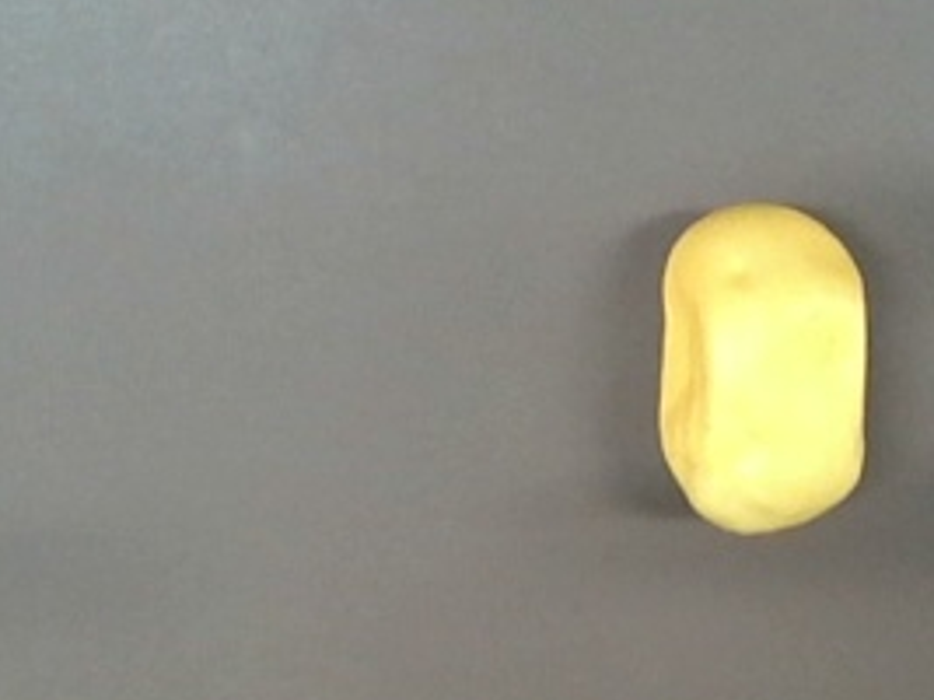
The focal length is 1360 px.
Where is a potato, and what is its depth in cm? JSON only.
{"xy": [764, 365], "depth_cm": 36.9}
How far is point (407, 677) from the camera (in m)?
0.448
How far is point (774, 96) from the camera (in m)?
0.397
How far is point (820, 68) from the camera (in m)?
0.395
